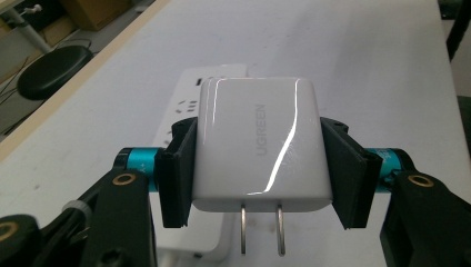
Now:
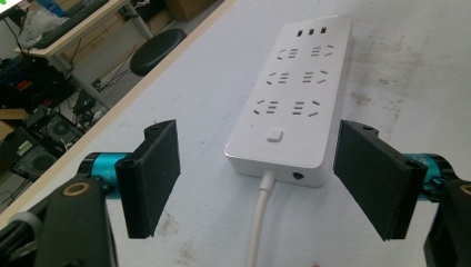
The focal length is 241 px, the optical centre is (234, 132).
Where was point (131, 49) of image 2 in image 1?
[21, 63]
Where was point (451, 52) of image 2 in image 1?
[327, 105]
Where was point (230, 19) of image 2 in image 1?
[132, 51]
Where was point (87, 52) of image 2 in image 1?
out of view
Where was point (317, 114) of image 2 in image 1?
hidden
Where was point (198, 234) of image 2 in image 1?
out of view
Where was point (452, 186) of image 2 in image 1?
on the gripper
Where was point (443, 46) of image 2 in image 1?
[322, 98]
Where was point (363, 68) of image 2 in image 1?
hidden
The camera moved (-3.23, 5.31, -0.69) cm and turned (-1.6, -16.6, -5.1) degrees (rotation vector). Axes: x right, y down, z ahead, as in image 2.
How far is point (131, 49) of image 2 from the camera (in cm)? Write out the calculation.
In image 1: (21, 63)
Lens distortion: small
Corrected for the turn = (21, 63) rotated by (1.6, 16.6, 5.1) degrees = (127, 55)
Shift in y = 55 − 49 = 6 px, too small to triangulate
Depth by eye ≈ 179.9 cm
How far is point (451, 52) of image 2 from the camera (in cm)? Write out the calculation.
In image 1: (327, 105)
Lens distortion: small
Corrected for the turn = (327, 105) rotated by (1.6, 16.6, 5.1) degrees = (424, 106)
Shift in y = 106 − 52 = 54 px
Pixels from centre = 106 − 132 = -26 px
Depth = (focal length × move down − pixels from centre × move ahead) ÷ shift = (241 × 5.31 − (-26) × (-0.69)) ÷ 54 = (1279.71 − 17.94) ÷ 54 = 1261.77 ÷ 54 = 23.4 cm
